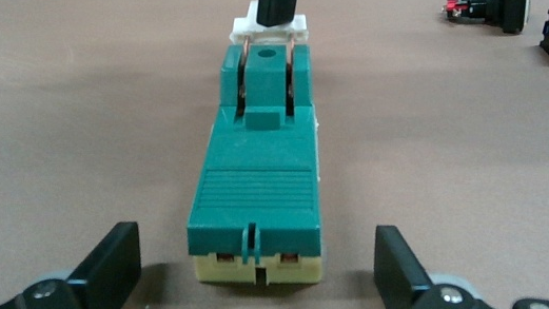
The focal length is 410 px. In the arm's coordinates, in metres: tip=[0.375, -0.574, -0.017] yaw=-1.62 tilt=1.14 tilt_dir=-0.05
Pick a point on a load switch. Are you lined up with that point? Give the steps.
Load switch: at (254, 174)
Going straight down, the gripper lands at: (257, 248)
Offset right in the image ≈ 0.001 m
Offset up in the image ≈ 0.000 m
Image right, in the arm's axes = (cos(yaw), sin(yaw)) = (cos(-1.62), sin(-1.62)) = (-0.049, -0.999)
Image up, in the arm's axes = (-sin(yaw), cos(yaw)) = (0.999, -0.049)
Move = offset right × image right + offset up × image up = 0.001 × (-0.049, -0.999) + 0.000 × (0.999, -0.049) = (0.000, -0.001) m
New position = tip + move = (0.375, -0.574) + (0.000, -0.001) = (0.375, -0.575) m
Distance to move = √(0.000² + (-0.001)²) = 0.001 m
Lined up (within 0.02 m)? 0.001 < 0.02, so yes
